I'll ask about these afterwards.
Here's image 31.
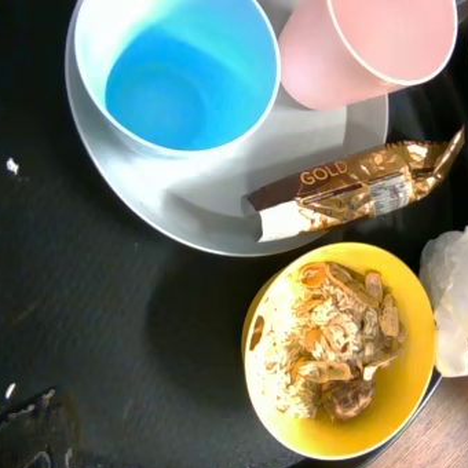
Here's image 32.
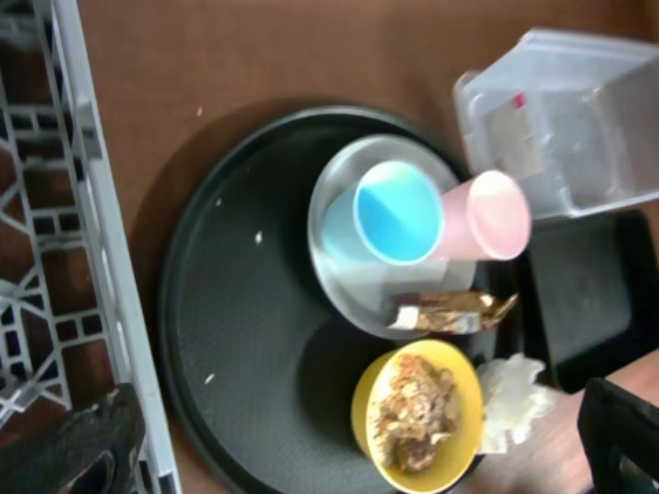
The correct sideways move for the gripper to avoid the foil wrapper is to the left.
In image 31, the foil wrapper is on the right.
